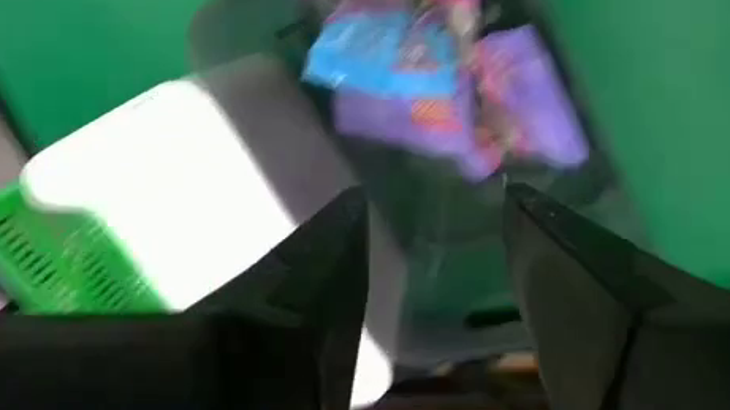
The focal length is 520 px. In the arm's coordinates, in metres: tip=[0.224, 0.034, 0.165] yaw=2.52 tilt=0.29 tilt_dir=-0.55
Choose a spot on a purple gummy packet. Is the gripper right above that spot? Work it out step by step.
Purple gummy packet: pixel (518, 76)
Where the gripper would land: (496, 62)
Offset right in the image: about 0.010 m
Offset up in the image: about -0.006 m
Image right, in the arm's axes = (cos(yaw), sin(yaw)) = (cos(2.52), sin(2.52)) = (-0.813, 0.582)
Image up, in the arm's axes = (-sin(yaw), cos(yaw)) = (-0.582, -0.813)
Move = offset right * image right + offset up * image up = 0.010 * (-0.813, 0.582) + (-0.006) * (-0.582, -0.813) = (-0.005, 0.011) m
New position = tip + move = (0.224, 0.034) + (-0.005, 0.011) = (0.219, 0.045) m
Length of the move = sqrt((-0.005)^2 + 0.011^2) = 0.012 m
Lined up (within 0.02 m)? 0.012 < 0.02, so yes
